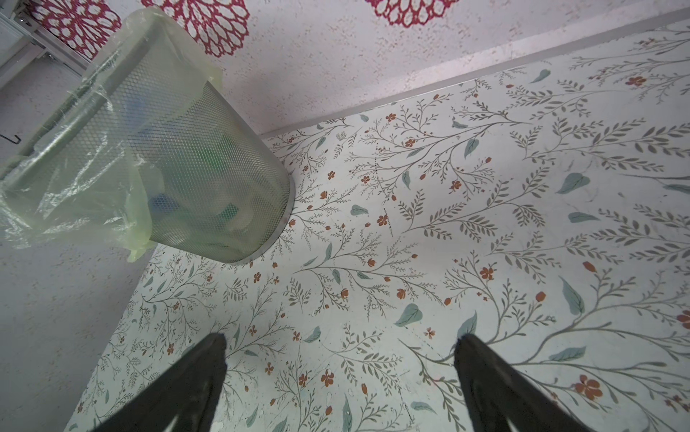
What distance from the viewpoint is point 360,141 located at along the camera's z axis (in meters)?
0.455

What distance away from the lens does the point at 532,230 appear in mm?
265

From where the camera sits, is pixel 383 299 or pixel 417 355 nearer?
pixel 417 355

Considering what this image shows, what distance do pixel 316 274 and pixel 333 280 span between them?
0.108 feet

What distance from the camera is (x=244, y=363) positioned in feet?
1.175

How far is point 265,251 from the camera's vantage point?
1.441ft

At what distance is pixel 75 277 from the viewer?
0.559 m

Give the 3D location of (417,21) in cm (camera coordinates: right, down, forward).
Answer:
(12.3, -29.1, 39.5)

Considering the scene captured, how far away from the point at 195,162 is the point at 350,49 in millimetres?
334

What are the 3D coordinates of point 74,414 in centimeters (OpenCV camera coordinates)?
(-53.8, 38.0, 48.5)

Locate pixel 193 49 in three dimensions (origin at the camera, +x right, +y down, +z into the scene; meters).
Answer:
(-0.187, -0.190, 0.303)

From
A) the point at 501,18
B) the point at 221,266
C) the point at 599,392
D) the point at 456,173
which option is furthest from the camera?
the point at 221,266

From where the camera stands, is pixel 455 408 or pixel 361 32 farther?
pixel 361 32

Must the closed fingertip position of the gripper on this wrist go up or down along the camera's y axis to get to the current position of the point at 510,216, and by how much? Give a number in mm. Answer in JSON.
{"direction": "up", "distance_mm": 45}

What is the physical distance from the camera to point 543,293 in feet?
0.780

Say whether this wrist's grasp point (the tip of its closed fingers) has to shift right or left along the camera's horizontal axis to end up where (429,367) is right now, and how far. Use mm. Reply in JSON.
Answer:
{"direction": "right", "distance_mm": 91}

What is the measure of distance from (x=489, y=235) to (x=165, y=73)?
0.403 metres

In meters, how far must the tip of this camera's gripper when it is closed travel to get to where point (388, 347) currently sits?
0.215

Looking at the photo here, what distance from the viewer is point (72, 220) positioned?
0.812 feet

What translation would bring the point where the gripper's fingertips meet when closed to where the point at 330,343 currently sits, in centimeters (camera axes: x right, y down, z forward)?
(-1.6, 10.9, 21.7)

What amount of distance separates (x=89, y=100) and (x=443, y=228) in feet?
1.270

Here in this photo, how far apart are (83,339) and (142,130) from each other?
619 mm

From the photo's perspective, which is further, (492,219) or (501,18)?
(501,18)

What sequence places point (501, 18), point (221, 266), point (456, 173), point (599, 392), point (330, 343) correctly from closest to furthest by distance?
point (599, 392), point (330, 343), point (456, 173), point (501, 18), point (221, 266)

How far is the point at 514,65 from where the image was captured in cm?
38.1

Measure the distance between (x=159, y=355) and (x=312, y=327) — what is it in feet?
1.108

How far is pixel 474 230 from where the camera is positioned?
0.962 feet
